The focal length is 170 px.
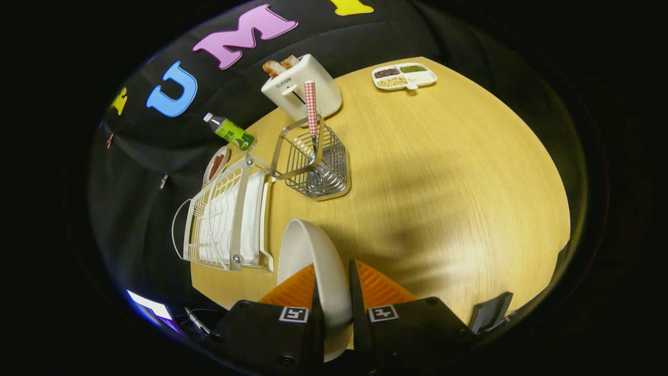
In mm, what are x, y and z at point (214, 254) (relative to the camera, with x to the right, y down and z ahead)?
(-356, 195, 369)

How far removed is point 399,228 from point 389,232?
13 mm

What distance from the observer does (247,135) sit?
458mm

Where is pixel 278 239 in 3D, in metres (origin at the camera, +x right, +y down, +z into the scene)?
(-0.107, 0.090, 0.282)

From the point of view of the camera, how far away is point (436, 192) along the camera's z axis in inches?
7.54

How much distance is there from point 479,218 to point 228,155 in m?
0.772

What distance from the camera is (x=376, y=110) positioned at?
30.0 cm

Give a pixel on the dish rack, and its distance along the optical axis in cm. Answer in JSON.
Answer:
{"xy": [224, 219], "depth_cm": 39.9}

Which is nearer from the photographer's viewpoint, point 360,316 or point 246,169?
point 360,316

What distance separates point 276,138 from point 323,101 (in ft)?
0.653

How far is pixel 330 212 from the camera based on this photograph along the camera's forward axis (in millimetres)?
254

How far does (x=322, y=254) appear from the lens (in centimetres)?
11.2

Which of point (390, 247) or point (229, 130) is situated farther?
point (229, 130)

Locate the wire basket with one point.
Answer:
(315, 162)

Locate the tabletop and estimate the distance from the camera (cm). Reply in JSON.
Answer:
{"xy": [443, 183], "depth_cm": 19.0}

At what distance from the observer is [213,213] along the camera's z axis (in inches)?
17.99

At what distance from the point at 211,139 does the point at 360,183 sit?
0.875 meters

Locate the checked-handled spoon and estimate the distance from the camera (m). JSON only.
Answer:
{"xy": [311, 107], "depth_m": 0.194}

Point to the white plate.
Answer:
[308,250]

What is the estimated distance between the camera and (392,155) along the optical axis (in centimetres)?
24.3

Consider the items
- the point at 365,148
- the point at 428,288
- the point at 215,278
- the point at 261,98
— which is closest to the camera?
the point at 428,288

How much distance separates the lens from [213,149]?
742mm
